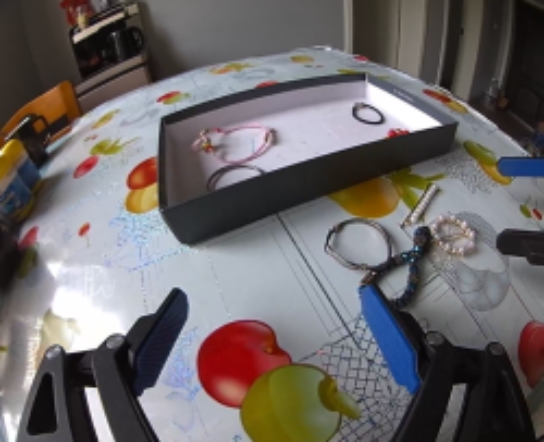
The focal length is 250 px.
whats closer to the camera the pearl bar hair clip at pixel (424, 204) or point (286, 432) point (286, 432)
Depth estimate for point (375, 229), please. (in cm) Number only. 16.9
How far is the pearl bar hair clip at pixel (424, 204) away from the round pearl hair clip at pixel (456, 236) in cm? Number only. 3.8
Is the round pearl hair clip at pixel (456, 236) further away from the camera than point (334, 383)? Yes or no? Yes.
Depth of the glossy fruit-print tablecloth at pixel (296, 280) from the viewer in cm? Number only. 15.1
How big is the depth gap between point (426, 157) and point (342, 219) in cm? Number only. 3.3
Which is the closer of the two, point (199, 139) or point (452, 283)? point (452, 283)
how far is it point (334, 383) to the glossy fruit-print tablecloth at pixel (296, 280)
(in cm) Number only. 6.8
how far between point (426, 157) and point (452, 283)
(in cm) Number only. 14.0
